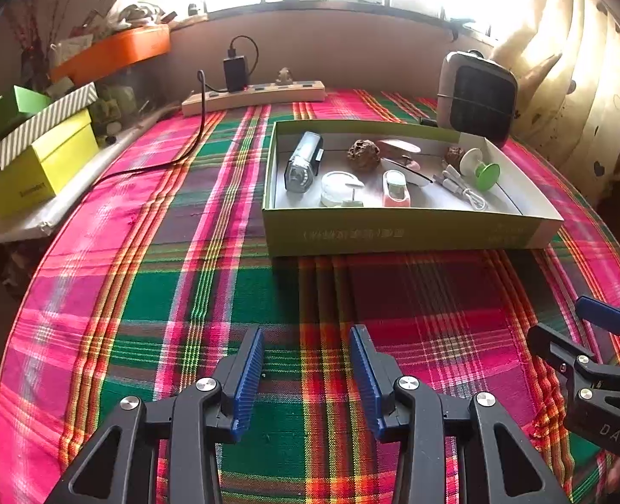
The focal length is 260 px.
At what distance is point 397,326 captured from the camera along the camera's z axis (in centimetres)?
12.9

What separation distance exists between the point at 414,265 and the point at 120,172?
328 millimetres

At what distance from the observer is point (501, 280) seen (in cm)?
14.8

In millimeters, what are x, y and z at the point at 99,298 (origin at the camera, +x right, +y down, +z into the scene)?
(-146, 30, 139)

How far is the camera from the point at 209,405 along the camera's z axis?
2.65 inches

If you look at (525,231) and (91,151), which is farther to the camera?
(91,151)

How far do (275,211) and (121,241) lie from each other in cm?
14.1

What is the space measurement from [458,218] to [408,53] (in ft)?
1.818

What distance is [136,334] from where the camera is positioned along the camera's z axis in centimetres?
12.3

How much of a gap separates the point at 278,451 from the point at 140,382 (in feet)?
0.259

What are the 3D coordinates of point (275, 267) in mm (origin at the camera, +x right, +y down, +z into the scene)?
(-20, 9, 157)

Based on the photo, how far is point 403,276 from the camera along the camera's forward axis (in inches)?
5.96

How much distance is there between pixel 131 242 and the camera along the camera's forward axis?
0.174 m

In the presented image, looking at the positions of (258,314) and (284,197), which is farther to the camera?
(284,197)

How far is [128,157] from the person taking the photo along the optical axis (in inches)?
11.27

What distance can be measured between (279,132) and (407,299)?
19.2 cm

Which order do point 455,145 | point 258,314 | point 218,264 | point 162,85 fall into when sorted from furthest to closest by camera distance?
point 162,85
point 455,145
point 218,264
point 258,314

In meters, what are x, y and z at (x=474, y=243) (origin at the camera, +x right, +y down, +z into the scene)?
(0.113, -0.007, 0.157)

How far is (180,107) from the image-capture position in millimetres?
433

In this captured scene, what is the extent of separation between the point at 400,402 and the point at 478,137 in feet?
0.976

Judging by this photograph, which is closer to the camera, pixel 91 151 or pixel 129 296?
pixel 129 296

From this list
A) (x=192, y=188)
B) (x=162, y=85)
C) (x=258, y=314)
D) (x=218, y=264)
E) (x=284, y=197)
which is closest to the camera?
(x=258, y=314)

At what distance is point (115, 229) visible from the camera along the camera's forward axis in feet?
0.611
